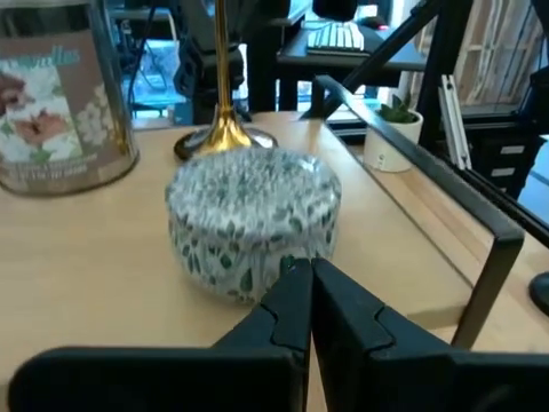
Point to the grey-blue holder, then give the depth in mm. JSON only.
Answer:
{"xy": [252, 223], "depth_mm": 110}

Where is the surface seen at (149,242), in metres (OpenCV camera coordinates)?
(-0.055, 0.016, 0.163)

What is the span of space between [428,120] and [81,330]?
2.027ft

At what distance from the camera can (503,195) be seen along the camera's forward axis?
0.497 meters

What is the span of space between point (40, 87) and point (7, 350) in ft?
0.370

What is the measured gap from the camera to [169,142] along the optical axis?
25.5cm

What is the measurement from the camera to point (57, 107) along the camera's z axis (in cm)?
17.2

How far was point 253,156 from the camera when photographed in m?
0.144

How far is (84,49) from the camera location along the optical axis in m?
0.171

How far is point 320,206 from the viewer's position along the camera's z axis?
12.0 cm

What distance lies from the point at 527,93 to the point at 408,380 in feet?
2.711

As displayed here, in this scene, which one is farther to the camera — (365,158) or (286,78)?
(286,78)

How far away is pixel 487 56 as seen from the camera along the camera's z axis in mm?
3313

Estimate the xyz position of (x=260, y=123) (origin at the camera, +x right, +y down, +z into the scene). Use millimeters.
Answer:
(-11, -65, 292)

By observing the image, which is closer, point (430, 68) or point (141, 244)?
point (141, 244)

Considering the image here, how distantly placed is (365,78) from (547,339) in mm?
413

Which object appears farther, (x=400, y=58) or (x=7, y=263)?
(x=400, y=58)

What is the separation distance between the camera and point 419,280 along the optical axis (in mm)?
146
